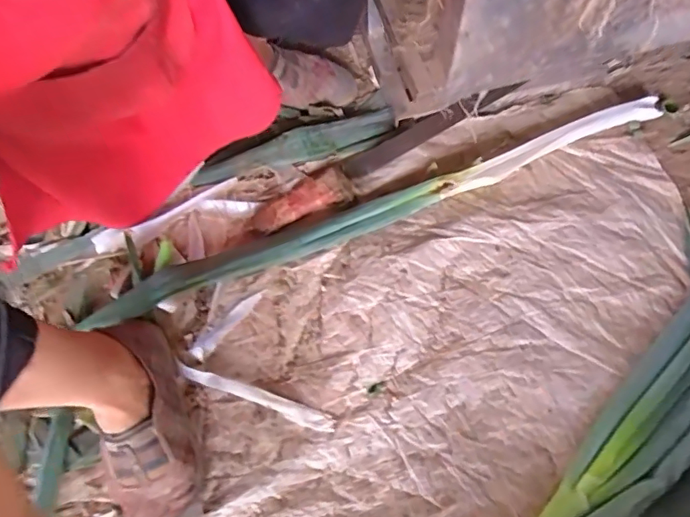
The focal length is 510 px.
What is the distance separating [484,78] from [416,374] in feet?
1.041

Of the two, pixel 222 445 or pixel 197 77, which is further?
pixel 222 445

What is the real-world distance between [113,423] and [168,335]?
12.3 cm

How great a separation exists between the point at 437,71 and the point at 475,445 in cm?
38.3

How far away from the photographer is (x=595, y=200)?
0.658m

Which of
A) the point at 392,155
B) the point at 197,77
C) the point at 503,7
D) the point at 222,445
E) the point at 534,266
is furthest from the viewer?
the point at 392,155

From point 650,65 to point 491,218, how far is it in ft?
1.213

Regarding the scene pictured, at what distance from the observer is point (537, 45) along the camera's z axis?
1.525 ft

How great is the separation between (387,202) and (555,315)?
241mm

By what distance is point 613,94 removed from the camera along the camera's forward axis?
73.1 centimetres

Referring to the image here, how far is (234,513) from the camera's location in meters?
0.506

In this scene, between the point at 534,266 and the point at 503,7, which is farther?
the point at 534,266

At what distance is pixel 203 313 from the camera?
59.9 centimetres

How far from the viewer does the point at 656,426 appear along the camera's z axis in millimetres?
532

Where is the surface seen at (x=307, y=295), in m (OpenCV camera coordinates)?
(-0.044, 0.044, 0.607)

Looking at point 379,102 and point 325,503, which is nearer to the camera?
point 325,503

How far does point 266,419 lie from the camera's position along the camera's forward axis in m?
0.549

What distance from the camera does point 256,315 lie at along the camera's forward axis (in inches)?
23.52

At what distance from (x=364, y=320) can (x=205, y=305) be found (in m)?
0.188

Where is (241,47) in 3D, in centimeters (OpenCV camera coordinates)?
(-9.7, -19.8, 47.8)

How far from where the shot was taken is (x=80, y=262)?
63.8 cm

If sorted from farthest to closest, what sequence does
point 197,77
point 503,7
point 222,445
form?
point 222,445 > point 197,77 > point 503,7

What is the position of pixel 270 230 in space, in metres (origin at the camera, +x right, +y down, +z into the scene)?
(-0.091, -0.034, 0.628)
